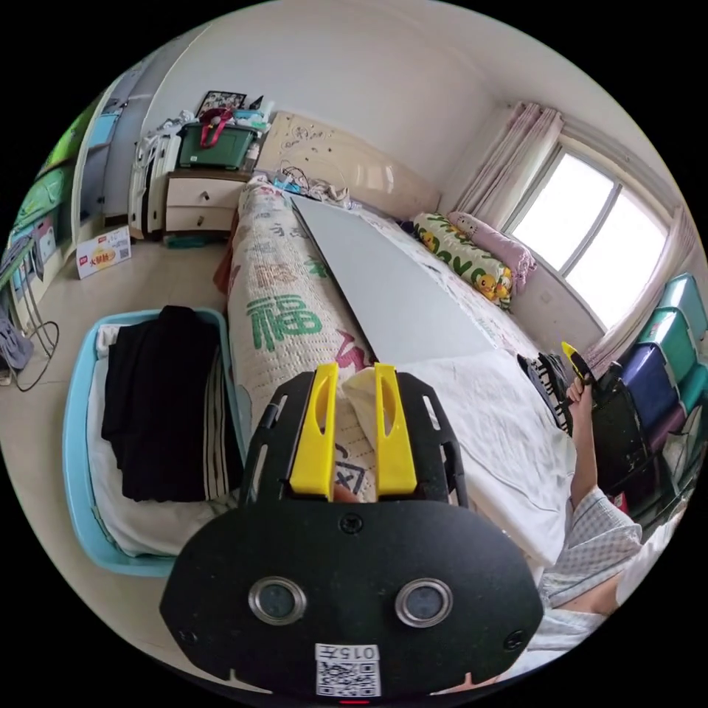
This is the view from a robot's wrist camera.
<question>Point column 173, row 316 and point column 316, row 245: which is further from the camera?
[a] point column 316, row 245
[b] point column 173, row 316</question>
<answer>a</answer>
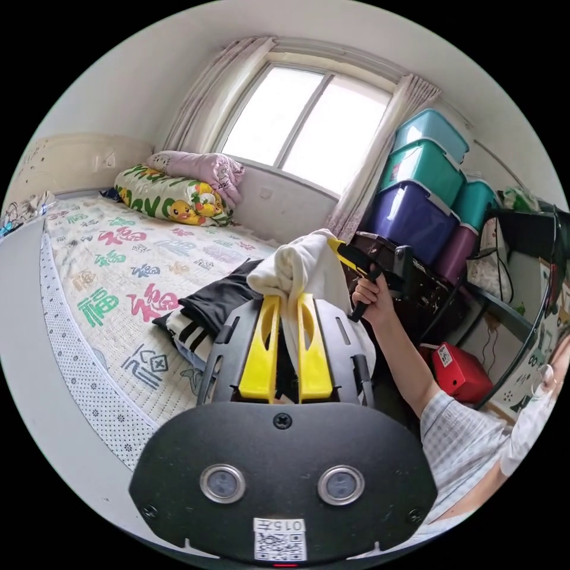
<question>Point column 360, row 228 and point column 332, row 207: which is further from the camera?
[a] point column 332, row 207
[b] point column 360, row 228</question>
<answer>a</answer>
